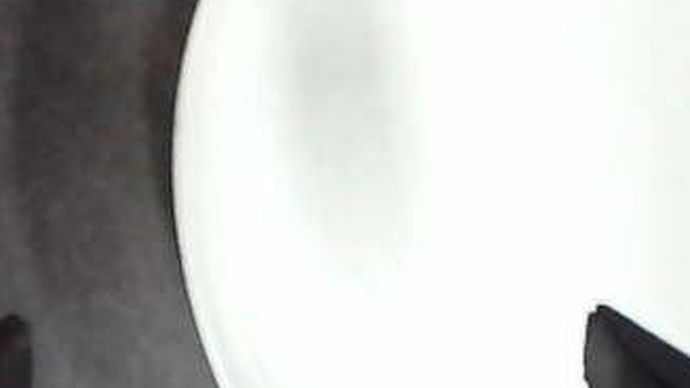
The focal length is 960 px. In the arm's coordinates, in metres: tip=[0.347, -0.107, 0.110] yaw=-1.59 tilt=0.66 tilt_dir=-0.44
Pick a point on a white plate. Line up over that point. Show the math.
White plate: at (549, 150)
Spot straight below the gripper: (211, 341)
Gap right in the image ≈ 0.088 m
Gap up in the image ≈ 0.046 m
Image right, in the arm's axes = (cos(yaw), sin(yaw)) = (cos(-1.59), sin(-1.59)) = (-0.019, -1.000)
Image up, in the arm's axes = (-sin(yaw), cos(yaw)) = (1.000, -0.019)
Move = gap right · image right + gap up · image up = 0.088 · (-0.019, -1.000) + 0.046 · (1.000, -0.019) = (0.044, -0.089) m
New position = tip + move = (0.347, -0.107) + (0.044, -0.089) = (0.391, -0.196) m
Length of the move = √(0.044² + (-0.089)²) = 0.099 m
Lined up before moving (within 0.02 m)? 0.099 ≥ 0.02, so no
